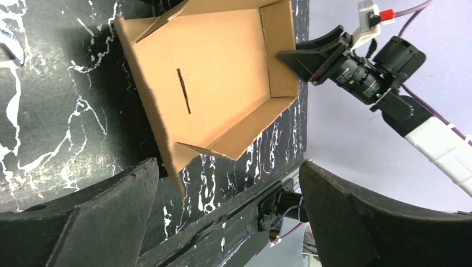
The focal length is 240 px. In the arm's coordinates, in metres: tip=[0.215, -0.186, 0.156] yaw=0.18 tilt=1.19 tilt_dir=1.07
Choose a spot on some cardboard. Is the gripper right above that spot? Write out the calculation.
Cardboard: at (217, 86)
Where the gripper would land: (101, 148)
Error right in the image ≈ 0.179 m
Error up in the image ≈ 0.077 m
Image right, in the arm's axes = (cos(yaw), sin(yaw)) = (cos(0.18), sin(0.18)) = (0.984, 0.179)
Image up, in the arm's axes = (-sin(yaw), cos(yaw)) = (-0.179, 0.984)
Move = error right × image right + error up × image up = 0.179 × (0.984, 0.179) + 0.077 × (-0.179, 0.984) = (0.162, 0.108) m
Goal = tip + move = (0.215, -0.186) + (0.162, 0.108) = (0.377, -0.078) m
Length of the move = √(0.162² + 0.108²) = 0.195 m
Lined up (within 0.02 m)? 0.195 ≥ 0.02, so no
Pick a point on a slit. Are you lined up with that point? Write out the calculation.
Slit: at (182, 83)
Where the gripper would land: (101, 148)
Error right in the image ≈ 0.107 m
Error up in the image ≈ 0.072 m
Image right, in the arm's axes = (cos(yaw), sin(yaw)) = (cos(0.18), sin(0.18)) = (0.984, 0.179)
Image up, in the arm's axes = (-sin(yaw), cos(yaw)) = (-0.179, 0.984)
Move = error right × image right + error up × image up = 0.107 × (0.984, 0.179) + 0.072 × (-0.179, 0.984) = (0.092, 0.090) m
Goal = tip + move = (0.215, -0.186) + (0.092, 0.090) = (0.307, -0.096) m
Length of the move = √(0.092² + 0.090²) = 0.129 m
Lined up (within 0.02 m)? 0.129 ≥ 0.02, so no
